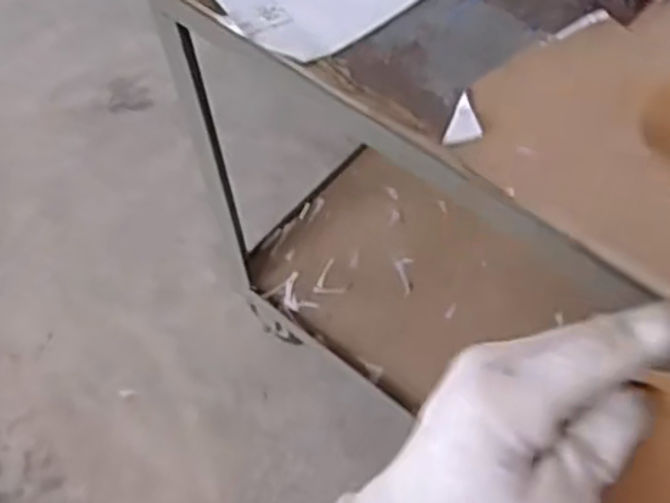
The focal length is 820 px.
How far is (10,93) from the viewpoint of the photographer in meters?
2.000

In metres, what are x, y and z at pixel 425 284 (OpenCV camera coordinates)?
(0.152, 0.051, 1.390)

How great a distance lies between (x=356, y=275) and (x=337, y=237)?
0.278 ft

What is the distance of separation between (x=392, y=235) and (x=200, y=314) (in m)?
0.444

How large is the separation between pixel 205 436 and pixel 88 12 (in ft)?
4.423

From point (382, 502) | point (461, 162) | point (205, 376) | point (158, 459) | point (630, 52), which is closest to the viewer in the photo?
point (382, 502)

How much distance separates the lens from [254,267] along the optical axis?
143.2 cm

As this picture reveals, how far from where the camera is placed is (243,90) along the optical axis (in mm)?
1823

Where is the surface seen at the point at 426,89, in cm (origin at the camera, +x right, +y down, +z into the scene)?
(8.7, -15.4, 76.1)

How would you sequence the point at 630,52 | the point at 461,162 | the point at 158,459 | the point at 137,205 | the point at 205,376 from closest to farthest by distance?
1. the point at 461,162
2. the point at 630,52
3. the point at 158,459
4. the point at 205,376
5. the point at 137,205

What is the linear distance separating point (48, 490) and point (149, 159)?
73.8 cm

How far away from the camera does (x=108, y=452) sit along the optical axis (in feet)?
4.493

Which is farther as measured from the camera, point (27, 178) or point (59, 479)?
point (27, 178)

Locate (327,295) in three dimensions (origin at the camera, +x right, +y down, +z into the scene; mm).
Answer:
(-12, 70, 1408)

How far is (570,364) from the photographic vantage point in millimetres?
263

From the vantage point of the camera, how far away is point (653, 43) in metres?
0.808

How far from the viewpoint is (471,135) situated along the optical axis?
72.5cm

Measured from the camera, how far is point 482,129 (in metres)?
0.738

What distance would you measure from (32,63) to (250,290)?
107.5 centimetres

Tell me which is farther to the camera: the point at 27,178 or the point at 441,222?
the point at 27,178

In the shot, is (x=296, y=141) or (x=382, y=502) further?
(x=296, y=141)

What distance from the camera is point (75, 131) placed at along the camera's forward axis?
6.262 feet

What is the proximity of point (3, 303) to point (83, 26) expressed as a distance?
848mm
